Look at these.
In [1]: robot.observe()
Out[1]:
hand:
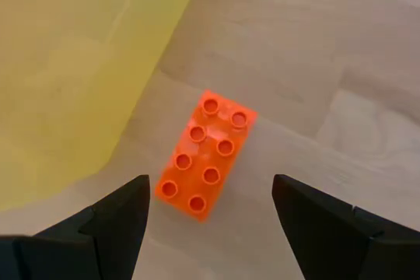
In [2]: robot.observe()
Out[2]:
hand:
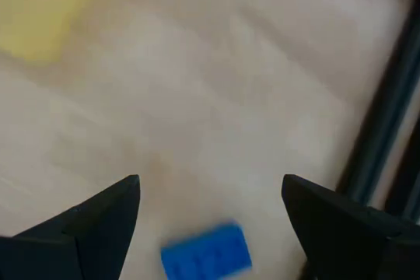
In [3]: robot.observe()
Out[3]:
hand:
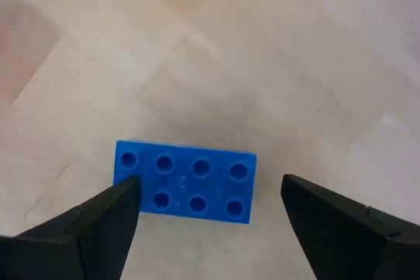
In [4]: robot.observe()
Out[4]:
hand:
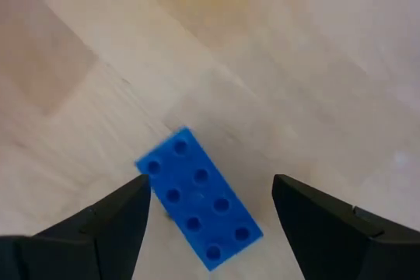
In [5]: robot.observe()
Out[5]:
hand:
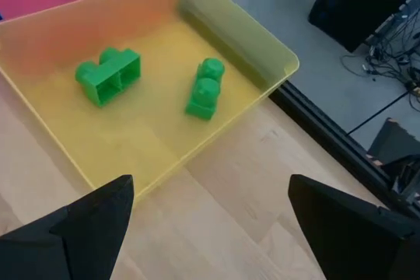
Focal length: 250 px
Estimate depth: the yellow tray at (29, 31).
around 22.1 centimeters
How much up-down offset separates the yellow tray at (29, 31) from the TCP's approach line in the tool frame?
6.9 centimeters up
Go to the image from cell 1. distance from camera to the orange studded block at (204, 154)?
around 12.7 centimeters
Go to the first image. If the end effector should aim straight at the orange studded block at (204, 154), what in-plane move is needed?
0.2 centimeters to the left, 0.5 centimeters up
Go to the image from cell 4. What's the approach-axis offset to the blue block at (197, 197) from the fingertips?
around 0.5 centimeters
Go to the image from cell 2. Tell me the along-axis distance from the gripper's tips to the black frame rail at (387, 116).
around 11.8 centimeters
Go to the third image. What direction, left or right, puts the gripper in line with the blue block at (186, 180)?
left
